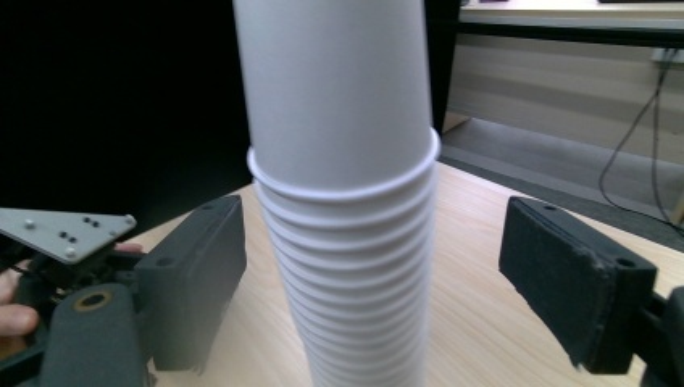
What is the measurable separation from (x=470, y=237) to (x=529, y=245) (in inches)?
14.81

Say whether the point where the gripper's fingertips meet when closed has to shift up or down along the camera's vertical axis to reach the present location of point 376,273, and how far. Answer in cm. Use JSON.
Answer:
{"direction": "down", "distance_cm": 3.0}

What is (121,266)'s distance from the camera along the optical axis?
0.30 meters

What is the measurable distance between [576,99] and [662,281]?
4.184ft

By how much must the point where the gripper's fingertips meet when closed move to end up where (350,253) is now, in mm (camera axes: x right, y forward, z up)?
(-5, 40, -20)

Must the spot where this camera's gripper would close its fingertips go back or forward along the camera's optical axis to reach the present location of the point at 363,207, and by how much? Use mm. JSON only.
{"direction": "forward", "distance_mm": 26}

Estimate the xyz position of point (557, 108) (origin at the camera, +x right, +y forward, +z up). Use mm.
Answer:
(899, 1450, 351)

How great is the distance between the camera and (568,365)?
11.70 inches

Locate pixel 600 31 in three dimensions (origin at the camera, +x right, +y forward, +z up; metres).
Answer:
(0.699, 0.936, 0.435)

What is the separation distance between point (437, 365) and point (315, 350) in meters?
0.15

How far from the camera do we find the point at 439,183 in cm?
55.1

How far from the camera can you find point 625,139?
130.4 centimetres

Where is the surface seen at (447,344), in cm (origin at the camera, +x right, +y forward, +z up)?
(9.9, 32.5, -14.1)

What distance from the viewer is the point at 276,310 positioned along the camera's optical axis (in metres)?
0.38

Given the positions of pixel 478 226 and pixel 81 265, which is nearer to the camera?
pixel 81 265

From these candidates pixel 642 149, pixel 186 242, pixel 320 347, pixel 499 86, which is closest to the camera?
pixel 186 242

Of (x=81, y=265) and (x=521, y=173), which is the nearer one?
(x=81, y=265)

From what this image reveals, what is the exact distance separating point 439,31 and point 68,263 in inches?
51.84

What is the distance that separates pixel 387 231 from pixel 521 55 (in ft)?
5.37

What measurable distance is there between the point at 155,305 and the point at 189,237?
0.049 feet

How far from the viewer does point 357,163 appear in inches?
5.12

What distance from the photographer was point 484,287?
0.37m

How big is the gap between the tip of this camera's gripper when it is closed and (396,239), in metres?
0.04

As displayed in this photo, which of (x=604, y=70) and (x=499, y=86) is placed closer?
(x=604, y=70)

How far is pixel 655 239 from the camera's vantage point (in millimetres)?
1303

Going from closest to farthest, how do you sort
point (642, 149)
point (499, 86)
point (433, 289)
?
point (433, 289)
point (642, 149)
point (499, 86)

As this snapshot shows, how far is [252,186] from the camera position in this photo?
0.60m
